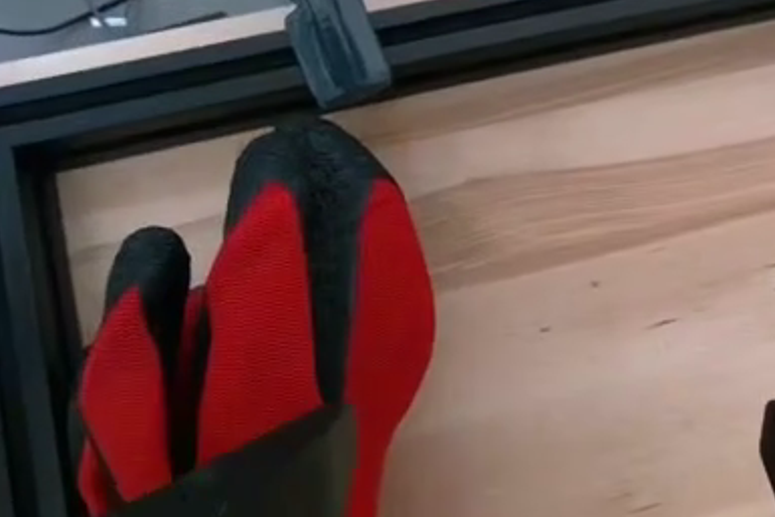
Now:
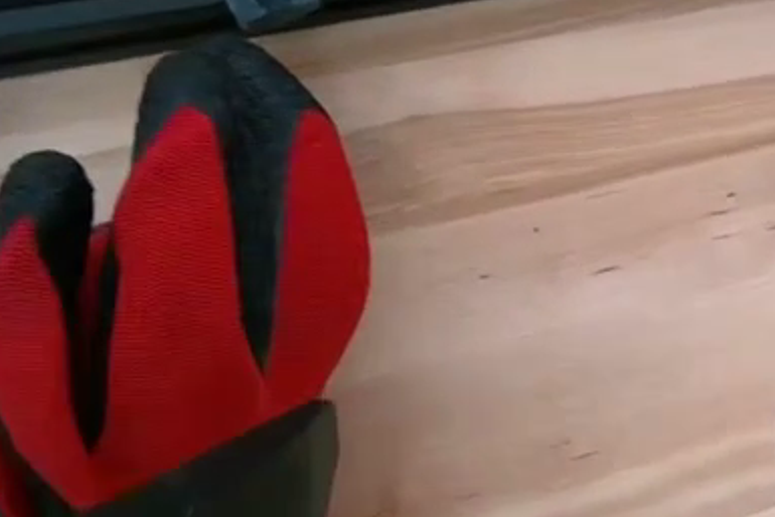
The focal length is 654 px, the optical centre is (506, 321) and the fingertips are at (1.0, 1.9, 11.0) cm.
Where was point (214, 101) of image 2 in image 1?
[294, 177]
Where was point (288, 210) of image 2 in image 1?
[360, 270]
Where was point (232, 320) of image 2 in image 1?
[307, 374]
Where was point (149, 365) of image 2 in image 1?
[235, 414]
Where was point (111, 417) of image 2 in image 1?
[200, 461]
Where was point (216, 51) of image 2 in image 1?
[298, 129]
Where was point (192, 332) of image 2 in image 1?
[272, 385]
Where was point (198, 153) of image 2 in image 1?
[279, 224]
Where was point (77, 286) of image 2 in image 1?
[175, 344]
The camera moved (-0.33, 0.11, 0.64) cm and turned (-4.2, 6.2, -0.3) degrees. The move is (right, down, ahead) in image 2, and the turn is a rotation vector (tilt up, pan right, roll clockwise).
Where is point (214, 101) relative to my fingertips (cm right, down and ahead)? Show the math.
Same point in image 1: (294, 177)
Lens distortion: small
Without the rotation = (294, 177) rotated by (4.2, -6.2, 0.3) degrees = (208, 117)
Shift in y = 117 − 101 = 16 px
Pixels from centre = 117 − 321 = -204 px
Depth = (focal length × move down − pixels from centre × move ahead) ÷ shift = (654 × 0.11 − (-204) × 0.64) ÷ 16 = (71.94 − (-130.56)) ÷ 16 = 202.5 ÷ 16 = 12.7 cm
Right of the camera = (x − centre x) × depth ÷ focal length = (214 − 506) × 12.7 ÷ 654 = -5.7 cm
Down from the camera = (y − centre y) × depth ÷ focal length = (101 − 321) × 12.7 ÷ 654 = -4.3 cm
From the fingertips = (right, down, depth) − fingertips = (-5.7, -4.3, 12.7) − (1.0, 1.9, 11.0) = (-6.7, -6.2, 1.7) cm
Between the fingers? no
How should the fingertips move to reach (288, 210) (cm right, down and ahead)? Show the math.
Same point in image 1: (360, 270)
Lens distortion: small
Without the rotation = (360, 270) rotated by (4.2, -6.2, 0.3) degrees = (282, 218)
Shift in y = 218 − 210 = 8 px, too small to triangulate
Depth by eye ≈ 14.1 cm
Right of the camera = (x − centre x) × depth ÷ focal length = (288 − 506) × 14.1 ÷ 654 = -4.7 cm
Down from the camera = (y − centre y) × depth ÷ focal length = (210 − 321) × 14.1 ÷ 654 = -2.4 cm
From the fingertips = (right, down, depth) − fingertips = (-4.7, -2.4, 14.1) − (1.0, 1.9, 11.0) = (-5.7, -4.3, 3.1) cm
Between the fingers? no
